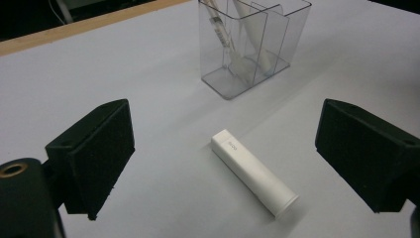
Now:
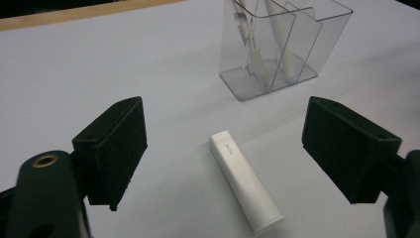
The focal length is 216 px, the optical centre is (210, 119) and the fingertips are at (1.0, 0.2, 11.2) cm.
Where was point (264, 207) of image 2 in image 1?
[279, 191]
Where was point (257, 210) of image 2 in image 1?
[274, 196]
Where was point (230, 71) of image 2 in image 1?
[212, 73]
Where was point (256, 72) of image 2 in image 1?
[237, 71]
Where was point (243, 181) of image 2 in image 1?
[254, 173]
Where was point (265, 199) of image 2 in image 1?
[278, 184]
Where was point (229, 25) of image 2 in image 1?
[205, 30]
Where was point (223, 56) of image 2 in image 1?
[202, 60]
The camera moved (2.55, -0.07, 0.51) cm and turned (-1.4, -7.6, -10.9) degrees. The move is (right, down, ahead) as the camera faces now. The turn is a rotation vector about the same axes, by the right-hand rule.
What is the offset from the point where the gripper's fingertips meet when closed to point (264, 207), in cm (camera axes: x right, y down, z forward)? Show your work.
Same point in image 1: (279, 191)
Lens distortion: small
With the camera's turn undone = (279, 191) rotated by (1.4, 7.6, 10.9) degrees = (296, 203)
Shift in x = 296 - 264 = 32 px
Pixels from centre = 296 - 210 = 86 px
Depth = (focal length · move right - pixels from centre · move ahead) / shift = (216 · 2.55 - 86 · 0.51) / 32 = (550.8 - 43.86) / 32 = 506.94 / 32 = 15.8 cm
Right of the camera = (x - centre x) · depth / focal length = (264 - 210) · 15.8 / 216 = 4.0 cm
Down from the camera = (y - centre y) · depth / focal length = (207 - 119) · 15.8 / 216 = 6.4 cm
Offset = (right, down, depth) - fingertips = (4.0, 6.4, 15.8) - (1.0, 0.2, 11.2) = (3.0, 6.2, 4.6) cm
Between the fingers? no
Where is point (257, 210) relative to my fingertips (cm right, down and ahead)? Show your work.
Same point in image 1: (274, 196)
Lens distortion: small
With the camera's turn undone = (274, 196) rotated by (1.4, 7.6, 10.9) degrees = (290, 207)
Shift in x = 290 - 257 = 33 px
Pixels from centre = 290 - 210 = 80 px
Depth = (focal length · move right - pixels from centre · move ahead) / shift = (216 · 2.55 - 80 · 0.51) / 33 = (550.8 - 40.8) / 33 = 510 / 33 = 15.5 cm
Right of the camera = (x - centre x) · depth / focal length = (257 - 210) · 15.5 / 216 = 3.4 cm
Down from the camera = (y - centre y) · depth / focal length = (210 - 119) · 15.5 / 216 = 6.5 cm
Offset = (right, down, depth) - fingertips = (3.4, 6.5, 15.5) - (1.0, 0.2, 11.2) = (2.4, 6.3, 4.3) cm
Between the fingers? no
